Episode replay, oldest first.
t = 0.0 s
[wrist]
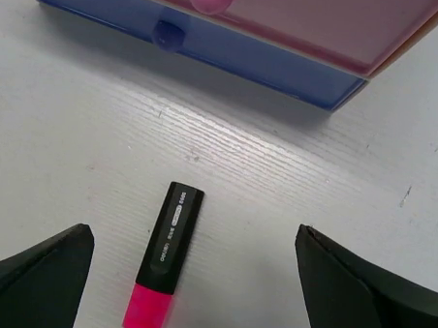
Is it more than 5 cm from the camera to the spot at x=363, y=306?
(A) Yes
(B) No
A
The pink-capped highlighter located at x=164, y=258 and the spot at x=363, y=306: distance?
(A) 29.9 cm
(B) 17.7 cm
B
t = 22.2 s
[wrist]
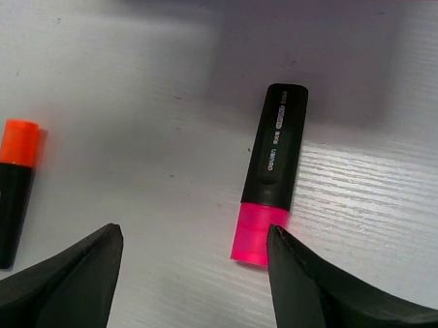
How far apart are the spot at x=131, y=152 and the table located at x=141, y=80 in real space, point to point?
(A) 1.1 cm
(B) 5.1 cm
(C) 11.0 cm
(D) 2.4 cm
B
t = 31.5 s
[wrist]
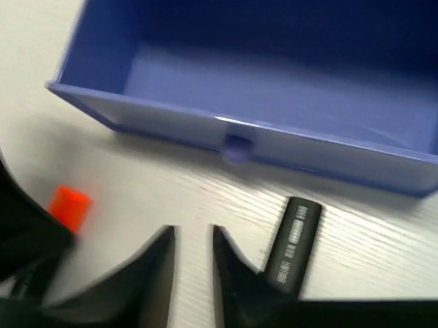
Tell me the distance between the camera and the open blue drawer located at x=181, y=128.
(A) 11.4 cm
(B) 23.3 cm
B
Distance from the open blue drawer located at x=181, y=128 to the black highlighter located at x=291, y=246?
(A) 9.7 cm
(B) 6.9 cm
A
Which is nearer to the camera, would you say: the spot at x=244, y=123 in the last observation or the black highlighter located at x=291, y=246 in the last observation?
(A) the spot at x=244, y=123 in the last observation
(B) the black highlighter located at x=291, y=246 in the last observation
A
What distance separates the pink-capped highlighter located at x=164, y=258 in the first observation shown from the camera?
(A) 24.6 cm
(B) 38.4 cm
A
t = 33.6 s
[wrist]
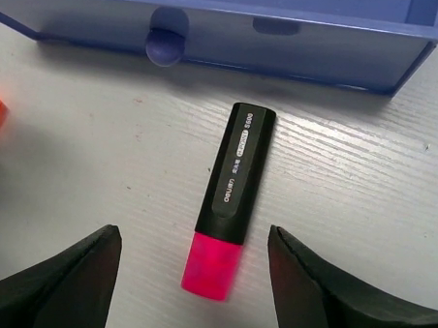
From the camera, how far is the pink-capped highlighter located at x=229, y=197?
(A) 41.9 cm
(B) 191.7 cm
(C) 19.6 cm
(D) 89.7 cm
C
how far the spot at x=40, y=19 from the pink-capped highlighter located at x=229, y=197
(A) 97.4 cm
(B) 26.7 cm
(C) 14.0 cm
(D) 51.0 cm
C
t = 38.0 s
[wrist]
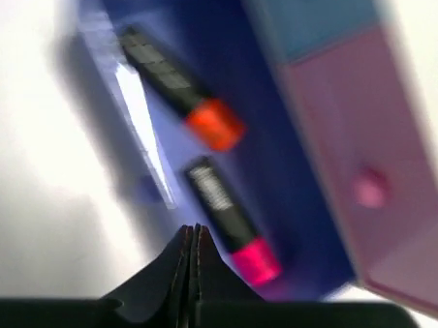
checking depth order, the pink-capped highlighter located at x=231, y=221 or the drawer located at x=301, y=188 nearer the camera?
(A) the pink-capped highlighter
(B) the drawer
A
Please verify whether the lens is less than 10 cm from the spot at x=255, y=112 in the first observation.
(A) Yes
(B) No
B
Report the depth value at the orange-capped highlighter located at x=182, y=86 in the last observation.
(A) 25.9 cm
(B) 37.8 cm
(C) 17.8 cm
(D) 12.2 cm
A
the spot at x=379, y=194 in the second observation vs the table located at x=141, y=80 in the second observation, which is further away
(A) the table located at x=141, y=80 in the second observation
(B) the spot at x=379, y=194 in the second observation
A
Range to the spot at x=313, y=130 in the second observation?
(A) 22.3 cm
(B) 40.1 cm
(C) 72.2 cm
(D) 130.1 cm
A
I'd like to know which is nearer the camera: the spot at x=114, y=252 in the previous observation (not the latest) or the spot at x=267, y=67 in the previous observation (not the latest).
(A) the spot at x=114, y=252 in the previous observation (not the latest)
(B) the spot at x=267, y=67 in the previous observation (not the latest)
A
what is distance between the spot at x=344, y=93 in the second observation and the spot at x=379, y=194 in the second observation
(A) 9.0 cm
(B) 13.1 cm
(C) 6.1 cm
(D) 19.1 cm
C
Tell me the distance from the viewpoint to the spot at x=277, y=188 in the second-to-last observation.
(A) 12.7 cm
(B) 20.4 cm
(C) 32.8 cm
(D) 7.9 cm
B
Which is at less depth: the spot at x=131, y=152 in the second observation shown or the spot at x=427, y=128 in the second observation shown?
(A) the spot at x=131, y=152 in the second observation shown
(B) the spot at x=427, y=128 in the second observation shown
B
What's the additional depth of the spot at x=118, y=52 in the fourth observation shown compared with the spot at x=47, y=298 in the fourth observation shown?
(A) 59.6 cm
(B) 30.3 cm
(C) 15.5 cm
C
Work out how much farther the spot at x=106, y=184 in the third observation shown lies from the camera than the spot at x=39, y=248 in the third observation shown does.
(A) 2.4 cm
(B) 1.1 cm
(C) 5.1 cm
C
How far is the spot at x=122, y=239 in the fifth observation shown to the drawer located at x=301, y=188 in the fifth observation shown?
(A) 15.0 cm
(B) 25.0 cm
A
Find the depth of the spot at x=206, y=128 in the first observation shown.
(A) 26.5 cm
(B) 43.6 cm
A
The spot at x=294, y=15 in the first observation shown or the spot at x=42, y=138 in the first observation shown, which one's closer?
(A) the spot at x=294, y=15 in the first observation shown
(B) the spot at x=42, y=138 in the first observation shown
A
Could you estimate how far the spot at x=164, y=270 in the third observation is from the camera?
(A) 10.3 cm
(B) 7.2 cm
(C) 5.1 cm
A
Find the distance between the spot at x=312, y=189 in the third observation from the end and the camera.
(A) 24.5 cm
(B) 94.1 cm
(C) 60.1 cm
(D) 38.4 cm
A
